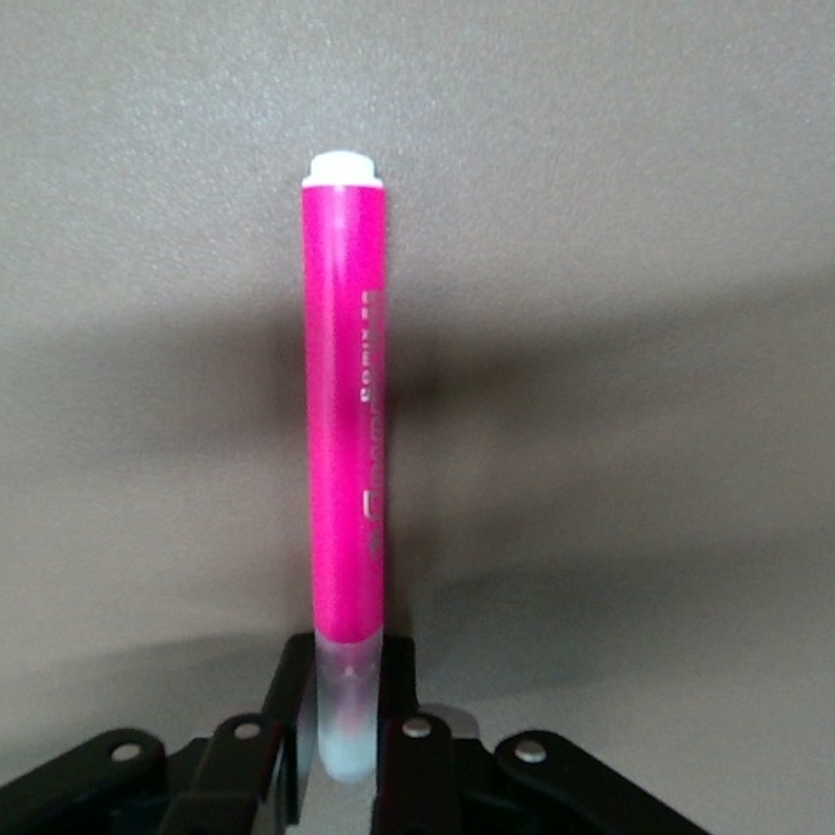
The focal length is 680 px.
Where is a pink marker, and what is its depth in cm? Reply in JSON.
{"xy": [343, 192], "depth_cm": 11.2}
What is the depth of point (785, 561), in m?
0.146
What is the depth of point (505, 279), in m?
0.127
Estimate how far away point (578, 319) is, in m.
0.130
